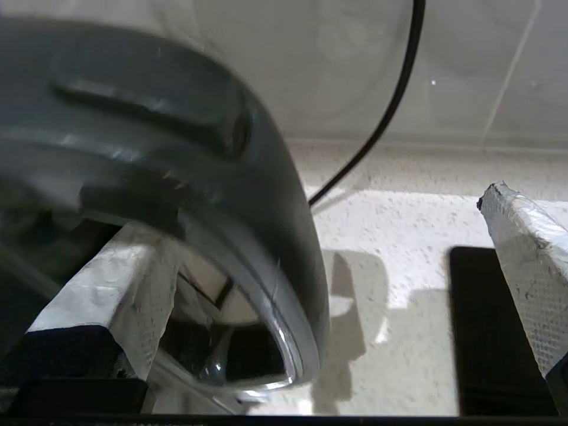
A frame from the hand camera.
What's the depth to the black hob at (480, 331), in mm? It's roughly 258 millimetres from the lens.
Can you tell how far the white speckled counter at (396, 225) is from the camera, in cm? About 31.8 centimetres.
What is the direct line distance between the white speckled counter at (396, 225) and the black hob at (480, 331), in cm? Around 10.3 centimetres.
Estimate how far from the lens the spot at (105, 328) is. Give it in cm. Roughly 7.1 centimetres.
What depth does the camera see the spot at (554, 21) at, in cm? Somewhere near 21.9 centimetres.
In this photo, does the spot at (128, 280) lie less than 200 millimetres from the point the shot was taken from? Yes
